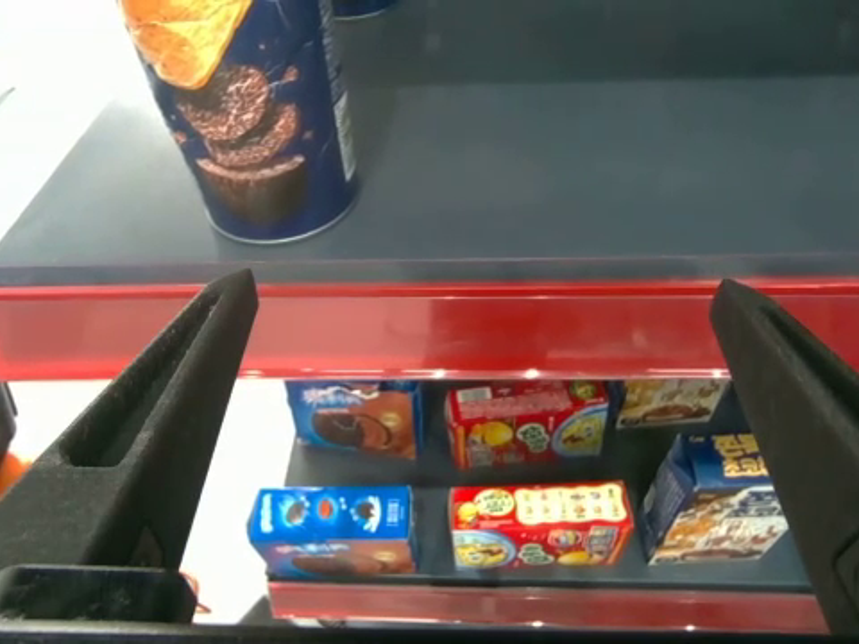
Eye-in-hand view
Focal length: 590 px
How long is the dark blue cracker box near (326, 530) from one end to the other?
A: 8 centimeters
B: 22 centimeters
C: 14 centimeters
C
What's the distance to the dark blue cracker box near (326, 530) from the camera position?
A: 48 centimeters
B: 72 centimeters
A
